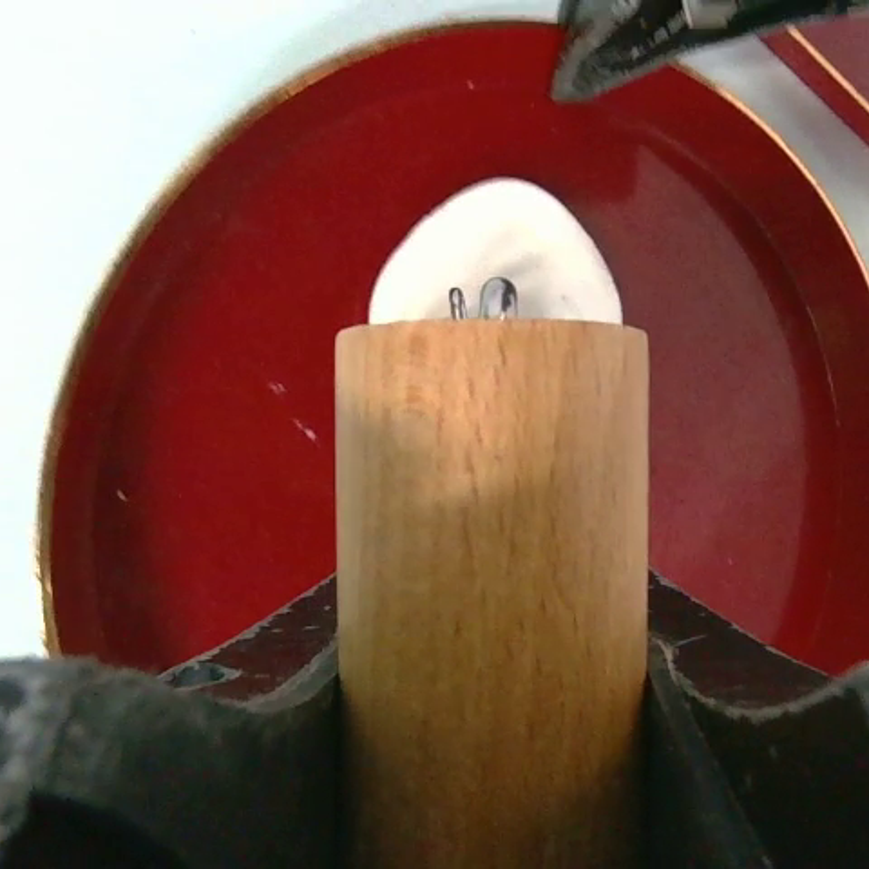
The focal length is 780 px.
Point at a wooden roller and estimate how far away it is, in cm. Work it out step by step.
Pixel: (489, 406)
Edges: (339, 593), (645, 593)
Apparent span = 645 − 339 = 306 px
True span ≈ 3.3 cm
Depth = focal length × true span ÷ apparent span = 780 × 3.3 ÷ 306 = 8.4 cm
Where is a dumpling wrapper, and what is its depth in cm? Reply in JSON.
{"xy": [500, 234], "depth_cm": 24.6}
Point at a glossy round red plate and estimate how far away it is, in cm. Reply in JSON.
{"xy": [185, 534], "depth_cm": 21.4}
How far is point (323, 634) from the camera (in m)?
0.088
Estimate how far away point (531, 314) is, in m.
0.248
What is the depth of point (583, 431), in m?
0.080
